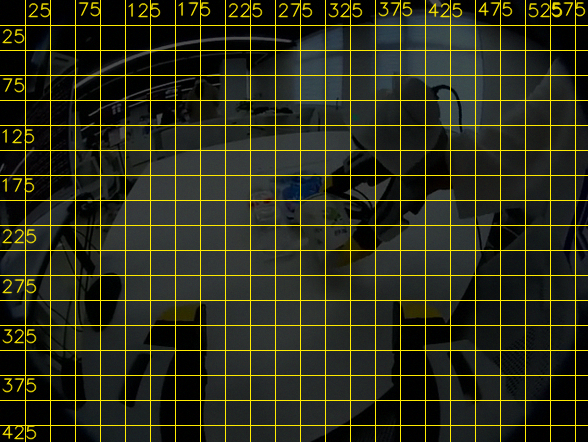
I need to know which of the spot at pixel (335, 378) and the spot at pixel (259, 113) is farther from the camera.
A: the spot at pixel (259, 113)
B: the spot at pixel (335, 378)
A: the spot at pixel (259, 113)
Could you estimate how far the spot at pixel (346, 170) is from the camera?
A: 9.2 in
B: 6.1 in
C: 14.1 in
A: 9.2 in
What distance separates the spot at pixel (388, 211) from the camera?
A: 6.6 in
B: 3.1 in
A: 6.6 in
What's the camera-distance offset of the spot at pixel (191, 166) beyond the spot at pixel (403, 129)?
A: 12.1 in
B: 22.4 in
B: 22.4 in
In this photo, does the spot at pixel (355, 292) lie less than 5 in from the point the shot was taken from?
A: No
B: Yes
A: No
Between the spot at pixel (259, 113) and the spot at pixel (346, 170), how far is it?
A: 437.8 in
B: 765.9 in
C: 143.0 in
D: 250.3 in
C: 143.0 in
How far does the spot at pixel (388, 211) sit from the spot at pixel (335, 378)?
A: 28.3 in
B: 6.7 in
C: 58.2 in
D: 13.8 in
B: 6.7 in
